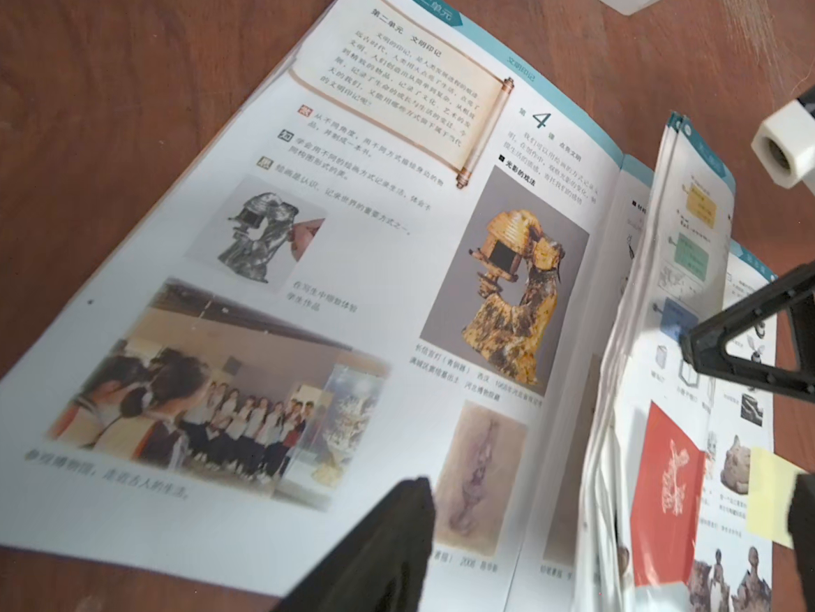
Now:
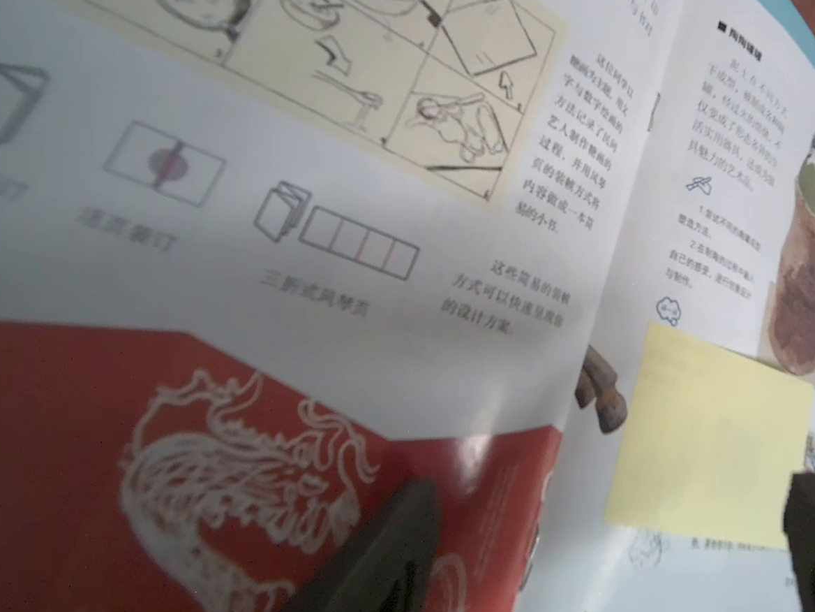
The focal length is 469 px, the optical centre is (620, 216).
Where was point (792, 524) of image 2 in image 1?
on the gripper
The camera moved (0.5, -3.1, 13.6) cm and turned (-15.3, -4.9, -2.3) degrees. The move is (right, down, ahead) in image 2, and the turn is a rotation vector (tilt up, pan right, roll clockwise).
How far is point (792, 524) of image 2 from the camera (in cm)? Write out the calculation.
Match in image 1: it moves with the camera, so can't triangulate
Depth by eye ≈ 9.3 cm
